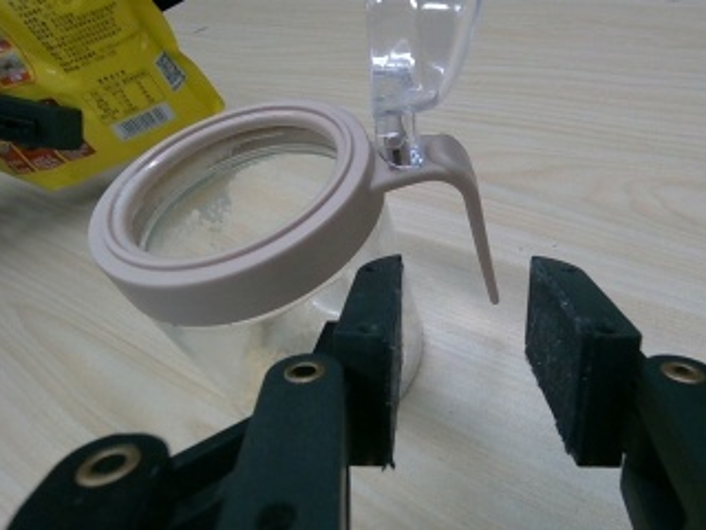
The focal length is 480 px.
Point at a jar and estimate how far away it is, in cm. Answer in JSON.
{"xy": [241, 217], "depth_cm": 16.7}
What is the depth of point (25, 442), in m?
0.196
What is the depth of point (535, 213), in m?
0.239
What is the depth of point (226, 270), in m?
0.107
